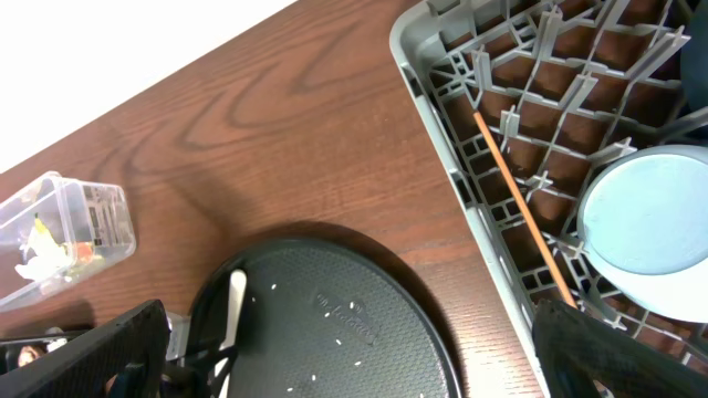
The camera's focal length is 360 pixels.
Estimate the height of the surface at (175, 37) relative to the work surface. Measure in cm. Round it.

5 cm

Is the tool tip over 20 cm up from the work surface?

yes

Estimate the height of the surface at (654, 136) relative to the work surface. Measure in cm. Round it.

2 cm

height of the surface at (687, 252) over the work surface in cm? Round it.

11 cm

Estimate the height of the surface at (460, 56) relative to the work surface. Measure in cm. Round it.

2 cm

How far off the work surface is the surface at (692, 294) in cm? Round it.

11 cm

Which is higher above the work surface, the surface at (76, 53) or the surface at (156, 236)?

the surface at (76, 53)

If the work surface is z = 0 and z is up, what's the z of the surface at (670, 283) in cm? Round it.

11 cm

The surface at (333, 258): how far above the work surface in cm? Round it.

0 cm

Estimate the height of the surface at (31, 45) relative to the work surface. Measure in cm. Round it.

15 cm

